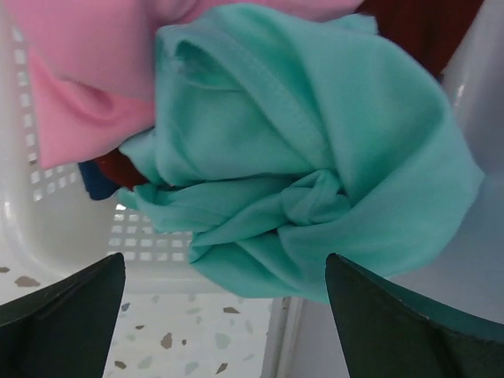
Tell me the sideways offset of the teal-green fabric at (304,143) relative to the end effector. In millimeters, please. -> 35 millimeters to the right
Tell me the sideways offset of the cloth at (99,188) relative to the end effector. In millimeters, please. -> 88 millimeters to the left
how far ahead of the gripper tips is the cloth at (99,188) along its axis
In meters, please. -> 0.090 meters
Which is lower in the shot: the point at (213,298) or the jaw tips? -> the point at (213,298)
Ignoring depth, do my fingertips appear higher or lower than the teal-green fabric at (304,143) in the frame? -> lower
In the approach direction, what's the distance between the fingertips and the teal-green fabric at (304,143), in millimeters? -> 42 millimeters
